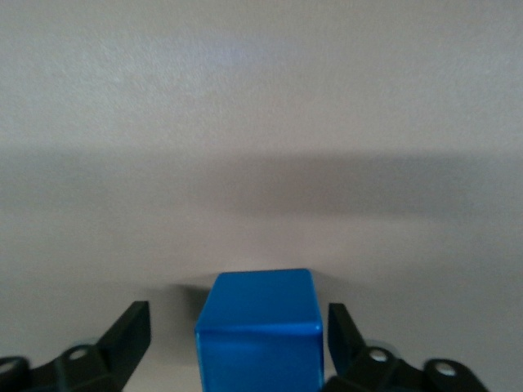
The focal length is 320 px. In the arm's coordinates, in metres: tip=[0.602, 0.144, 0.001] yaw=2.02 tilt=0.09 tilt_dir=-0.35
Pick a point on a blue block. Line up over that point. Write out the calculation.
Blue block: pixel (257, 331)
Going straight down, the gripper lands at: (242, 312)
Error right in the picture ≈ 0.011 m
Error up in the picture ≈ 0.016 m, ignoring height (the point only appears below the landing spot because of the viewpoint)
Picture right, in the arm's axes = (cos(yaw), sin(yaw)) = (cos(2.02), sin(2.02)) = (-0.434, 0.901)
Picture up, in the arm's axes = (-sin(yaw), cos(yaw)) = (-0.901, -0.434)
Move = error right × picture right + error up × picture up = 0.011 × (-0.434, 0.901) + 0.016 × (-0.901, -0.434) = (-0.019, 0.003) m
Target = tip + move = (0.602, 0.144) + (-0.019, 0.003) = (0.583, 0.147) m
Length of the move = √((-0.019)² + 0.003²) = 0.019 m
Lined up already (within 0.02 m)? 0.019 < 0.02, so yes
